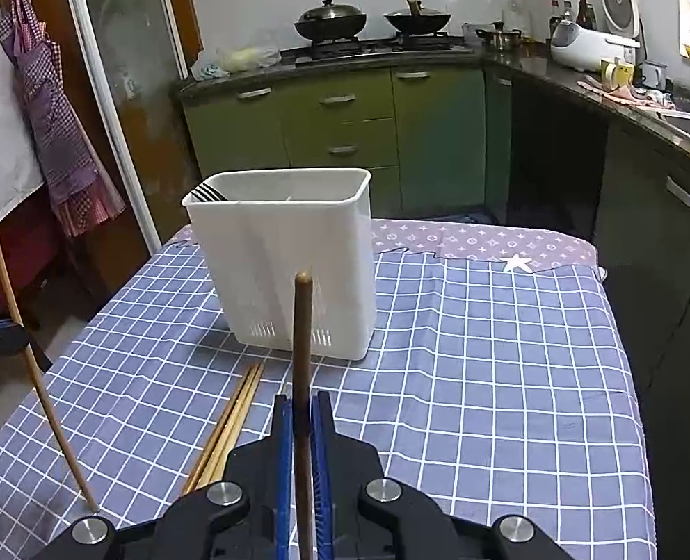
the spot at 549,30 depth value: 1637mm
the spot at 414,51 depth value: 1595mm
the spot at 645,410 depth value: 783mm
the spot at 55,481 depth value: 284mm
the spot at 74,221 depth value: 1263mm
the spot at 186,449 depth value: 315mm
